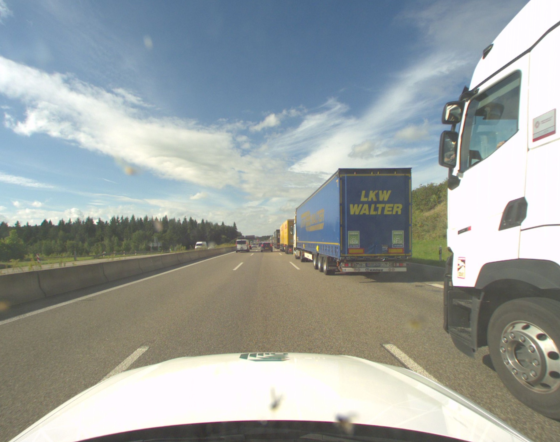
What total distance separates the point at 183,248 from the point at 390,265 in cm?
1960

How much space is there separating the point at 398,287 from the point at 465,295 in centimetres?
665

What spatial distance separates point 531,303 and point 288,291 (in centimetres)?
662

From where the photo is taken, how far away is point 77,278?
10074mm

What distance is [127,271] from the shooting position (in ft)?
45.5

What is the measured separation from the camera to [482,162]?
325 centimetres

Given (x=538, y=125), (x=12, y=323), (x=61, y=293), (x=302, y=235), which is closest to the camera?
(x=538, y=125)

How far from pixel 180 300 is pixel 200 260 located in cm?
1824

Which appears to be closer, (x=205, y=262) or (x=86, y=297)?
(x=86, y=297)

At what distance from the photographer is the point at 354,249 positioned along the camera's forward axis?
10.5m

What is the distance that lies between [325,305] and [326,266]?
21.4 ft

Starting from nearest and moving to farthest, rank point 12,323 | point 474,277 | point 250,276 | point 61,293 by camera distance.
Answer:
point 474,277 → point 12,323 → point 61,293 → point 250,276

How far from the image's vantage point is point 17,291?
24.6ft

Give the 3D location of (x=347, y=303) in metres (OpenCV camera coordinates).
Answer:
(1.61, 1.97, 7.16)

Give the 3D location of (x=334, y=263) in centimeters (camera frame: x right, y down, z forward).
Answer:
(226, 180, 1274)

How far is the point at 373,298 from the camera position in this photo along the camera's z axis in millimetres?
7778

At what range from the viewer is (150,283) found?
11.3 metres

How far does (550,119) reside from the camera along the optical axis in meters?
2.59

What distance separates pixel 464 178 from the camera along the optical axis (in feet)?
11.7

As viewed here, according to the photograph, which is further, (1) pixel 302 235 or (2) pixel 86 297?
(1) pixel 302 235

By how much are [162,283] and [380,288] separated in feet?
26.6

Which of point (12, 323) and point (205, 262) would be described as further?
point (205, 262)

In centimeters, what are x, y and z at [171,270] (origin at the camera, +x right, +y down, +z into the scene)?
(-634, 286, 1670)
